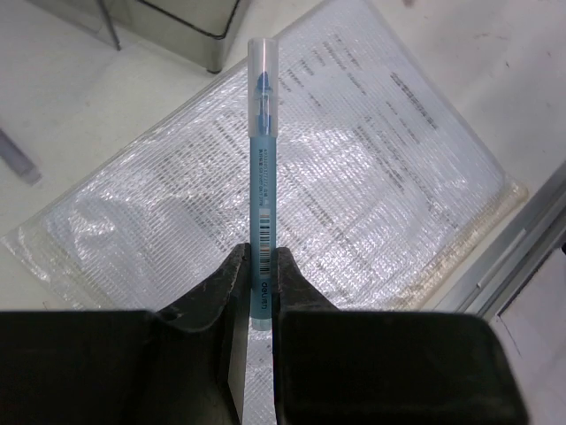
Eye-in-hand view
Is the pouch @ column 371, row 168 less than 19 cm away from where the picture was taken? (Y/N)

N

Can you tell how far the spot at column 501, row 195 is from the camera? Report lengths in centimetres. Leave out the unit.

30

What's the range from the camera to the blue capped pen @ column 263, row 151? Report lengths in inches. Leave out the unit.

5

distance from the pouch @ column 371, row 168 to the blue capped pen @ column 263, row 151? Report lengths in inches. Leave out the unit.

7

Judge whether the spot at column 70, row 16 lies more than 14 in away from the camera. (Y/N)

N

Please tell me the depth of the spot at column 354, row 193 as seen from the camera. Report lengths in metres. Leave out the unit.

0.28

